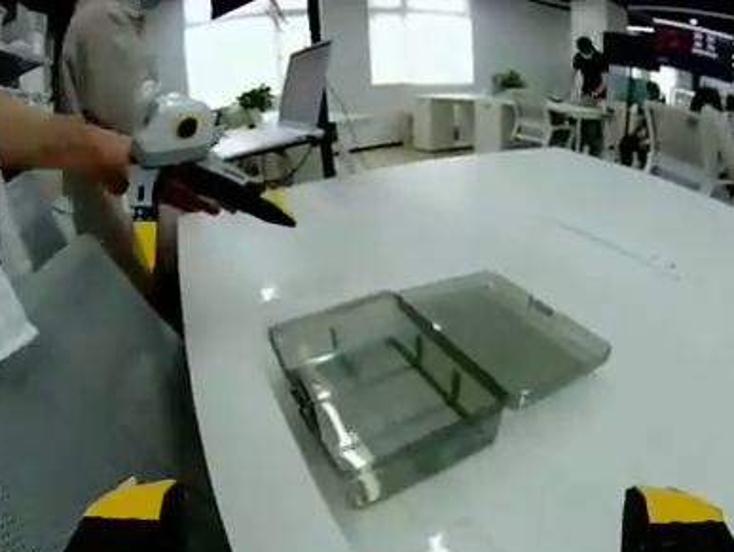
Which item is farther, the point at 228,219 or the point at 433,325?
the point at 228,219

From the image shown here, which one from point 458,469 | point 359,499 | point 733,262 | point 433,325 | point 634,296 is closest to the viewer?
point 359,499

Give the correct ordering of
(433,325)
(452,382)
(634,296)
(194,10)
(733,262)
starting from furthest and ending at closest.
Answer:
(194,10) > (733,262) > (634,296) > (433,325) > (452,382)

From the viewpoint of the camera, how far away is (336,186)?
0.868 meters

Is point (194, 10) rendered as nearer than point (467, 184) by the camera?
No

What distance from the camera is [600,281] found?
425 millimetres

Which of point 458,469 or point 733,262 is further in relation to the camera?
point 733,262

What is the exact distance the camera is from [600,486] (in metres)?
0.200

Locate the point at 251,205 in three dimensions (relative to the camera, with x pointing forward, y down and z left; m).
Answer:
(0.386, -0.071, 0.116)

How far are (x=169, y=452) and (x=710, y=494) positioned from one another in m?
0.402

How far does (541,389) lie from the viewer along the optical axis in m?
0.239

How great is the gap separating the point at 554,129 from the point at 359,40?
110.99 inches

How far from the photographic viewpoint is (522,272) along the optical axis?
0.461 metres

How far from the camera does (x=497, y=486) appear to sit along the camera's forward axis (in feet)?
0.713

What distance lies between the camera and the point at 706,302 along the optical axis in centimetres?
36.2

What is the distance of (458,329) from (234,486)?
217mm

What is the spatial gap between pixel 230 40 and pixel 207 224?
177.12 inches

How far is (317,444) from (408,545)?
0.332ft

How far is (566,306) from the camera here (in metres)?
0.387

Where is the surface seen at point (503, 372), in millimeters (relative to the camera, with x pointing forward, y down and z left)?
(276, 70, -100)

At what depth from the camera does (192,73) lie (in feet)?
13.310

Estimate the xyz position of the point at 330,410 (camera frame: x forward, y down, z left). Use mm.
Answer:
(293, 102, 29)

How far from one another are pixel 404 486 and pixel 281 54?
5060mm
